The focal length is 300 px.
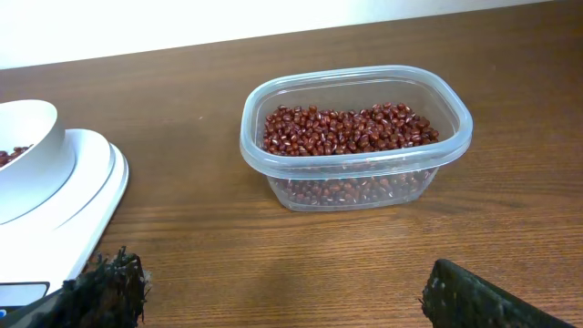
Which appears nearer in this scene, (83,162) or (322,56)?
(83,162)

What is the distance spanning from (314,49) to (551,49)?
12.80 inches

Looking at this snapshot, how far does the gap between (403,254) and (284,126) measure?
0.137 meters

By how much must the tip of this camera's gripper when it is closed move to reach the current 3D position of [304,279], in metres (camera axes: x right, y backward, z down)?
(0.011, -0.112, 0.046)

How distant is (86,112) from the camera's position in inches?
16.22

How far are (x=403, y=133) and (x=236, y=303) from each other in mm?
179

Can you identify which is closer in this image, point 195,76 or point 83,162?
point 83,162

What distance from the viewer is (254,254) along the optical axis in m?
0.225

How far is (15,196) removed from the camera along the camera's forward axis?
0.210 meters

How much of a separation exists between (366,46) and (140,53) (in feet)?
1.343

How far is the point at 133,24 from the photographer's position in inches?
20.72

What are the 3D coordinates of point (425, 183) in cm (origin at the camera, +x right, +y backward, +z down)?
(10.0, -21.6, 1.5)

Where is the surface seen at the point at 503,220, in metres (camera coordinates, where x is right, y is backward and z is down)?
(0.163, -0.223, 0.043)

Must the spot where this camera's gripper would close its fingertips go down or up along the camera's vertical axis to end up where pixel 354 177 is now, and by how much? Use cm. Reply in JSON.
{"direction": "up", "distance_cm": 2.6}

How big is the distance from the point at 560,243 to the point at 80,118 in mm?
527

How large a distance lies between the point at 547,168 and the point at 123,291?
1.055 ft

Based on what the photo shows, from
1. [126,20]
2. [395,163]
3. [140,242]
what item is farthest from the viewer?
[126,20]

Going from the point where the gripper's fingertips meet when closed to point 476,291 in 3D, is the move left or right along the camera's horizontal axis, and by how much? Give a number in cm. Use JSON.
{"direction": "right", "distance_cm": 4.7}

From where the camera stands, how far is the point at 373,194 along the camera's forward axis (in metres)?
0.219

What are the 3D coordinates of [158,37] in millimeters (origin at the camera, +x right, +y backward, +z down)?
(-242, -544, -233)

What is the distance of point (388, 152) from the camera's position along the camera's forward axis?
18.3cm

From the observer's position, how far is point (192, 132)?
35.0cm

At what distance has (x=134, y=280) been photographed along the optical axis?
88mm

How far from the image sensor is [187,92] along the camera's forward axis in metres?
0.422

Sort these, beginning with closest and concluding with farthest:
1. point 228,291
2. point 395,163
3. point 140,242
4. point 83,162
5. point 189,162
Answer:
point 395,163
point 228,291
point 140,242
point 83,162
point 189,162

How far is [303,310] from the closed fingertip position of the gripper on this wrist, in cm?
11.5

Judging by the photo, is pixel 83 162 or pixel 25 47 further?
pixel 25 47
